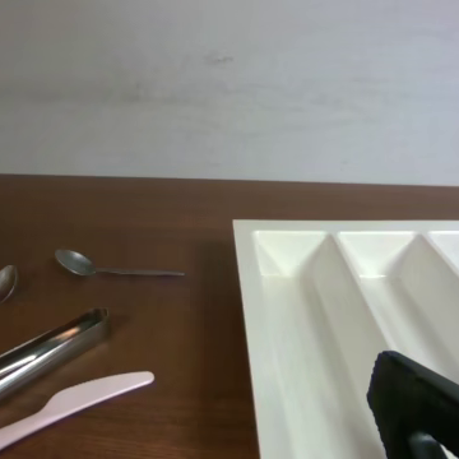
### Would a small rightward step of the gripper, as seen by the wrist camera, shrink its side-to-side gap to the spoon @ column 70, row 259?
no

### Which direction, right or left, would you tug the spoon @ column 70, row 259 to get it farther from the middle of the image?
left

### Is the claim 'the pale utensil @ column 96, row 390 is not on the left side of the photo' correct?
no

